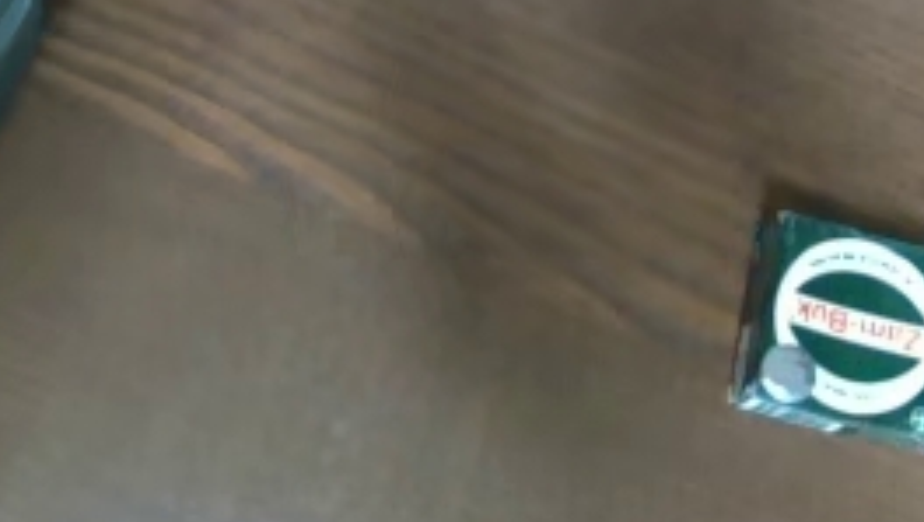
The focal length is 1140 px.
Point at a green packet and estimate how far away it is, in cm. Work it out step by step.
Location: (848, 292)
Edge pixels: (829, 432), (869, 236)
Size in pixels = √((869 - 829)² + (432 - 236)²) = 200 px
Real size ≈ 6.3 cm
Distance from the camera = focal length × real size / size in pixels = 1140 × 6.3 / 200 = 35.9 cm
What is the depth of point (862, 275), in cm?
36.1
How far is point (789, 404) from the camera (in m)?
0.354
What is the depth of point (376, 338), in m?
0.366
